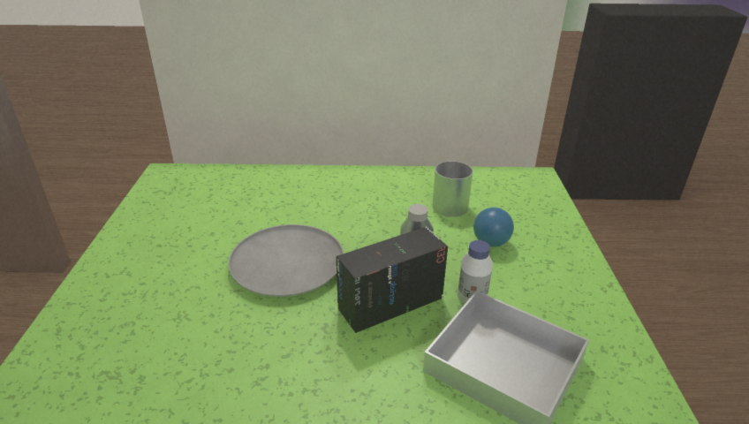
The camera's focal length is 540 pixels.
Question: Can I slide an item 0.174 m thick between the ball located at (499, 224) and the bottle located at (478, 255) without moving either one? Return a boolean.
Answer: False

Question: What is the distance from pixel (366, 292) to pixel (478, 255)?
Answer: 0.171 m

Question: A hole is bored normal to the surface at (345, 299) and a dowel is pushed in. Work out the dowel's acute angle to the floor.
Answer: 0°

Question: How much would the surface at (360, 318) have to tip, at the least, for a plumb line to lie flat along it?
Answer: 0°

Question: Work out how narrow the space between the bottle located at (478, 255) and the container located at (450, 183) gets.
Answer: 0.198 m

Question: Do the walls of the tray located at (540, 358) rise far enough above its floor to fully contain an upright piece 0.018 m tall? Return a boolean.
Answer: True

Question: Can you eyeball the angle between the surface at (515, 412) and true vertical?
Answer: 0°

